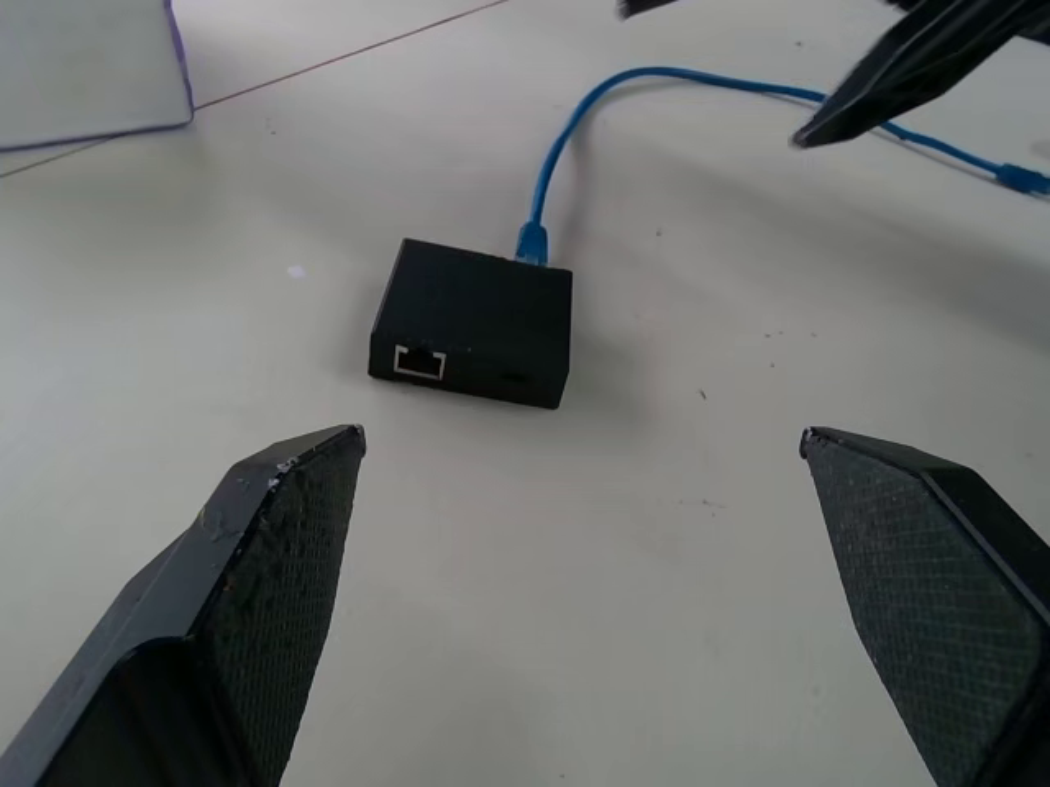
How much is the width of the box near (473, 322)? -> About 5.4 cm.
Give the depth of the box near (473, 322) relative to the camera. -> The camera is 18.4 cm from the box near (473, 322).
